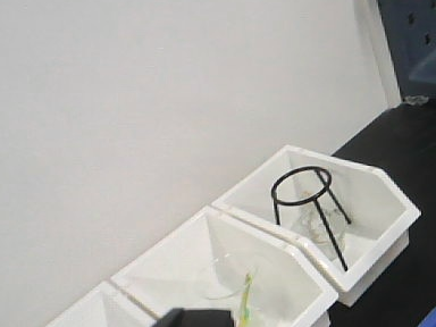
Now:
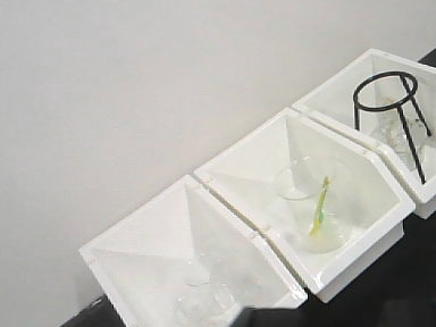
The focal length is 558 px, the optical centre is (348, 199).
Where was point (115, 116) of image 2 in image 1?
[25, 227]
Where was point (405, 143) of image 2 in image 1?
[325, 233]
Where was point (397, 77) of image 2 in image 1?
[313, 172]
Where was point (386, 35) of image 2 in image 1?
[302, 131]
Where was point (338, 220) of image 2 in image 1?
[265, 314]
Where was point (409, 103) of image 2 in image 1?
[326, 195]
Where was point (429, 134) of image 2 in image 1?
[349, 222]
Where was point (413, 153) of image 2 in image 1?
[333, 243]
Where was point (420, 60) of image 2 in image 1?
[334, 154]
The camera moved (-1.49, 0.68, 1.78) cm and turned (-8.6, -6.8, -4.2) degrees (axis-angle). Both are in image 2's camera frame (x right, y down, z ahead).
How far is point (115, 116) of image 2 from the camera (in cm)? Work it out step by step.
In image 1: (25, 227)
Lens distortion: small
With the camera's turn undone = (25, 227) rotated by (8.6, 6.8, 4.2) degrees = (108, 124)
Shift in y = 124 - 116 = 8 px, too small to triangulate
Depth by eye ~ 68.3 cm
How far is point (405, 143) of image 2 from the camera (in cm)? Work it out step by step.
In image 1: (325, 233)
Lens distortion: small
With the camera's turn undone = (325, 233) rotated by (8.6, 6.8, 4.2) degrees = (392, 150)
Shift in x = 392 - 405 = -13 px
Pixels from centre = 392 - 348 = 44 px
Depth = (focal length * move right - pixels from centre * move ahead) / shift = (558 * (-1.49) - 44 * 1.78) / (-13) = (-831.42 - 78.32) / (-13) = -909.74 / (-13) = 70.0 cm
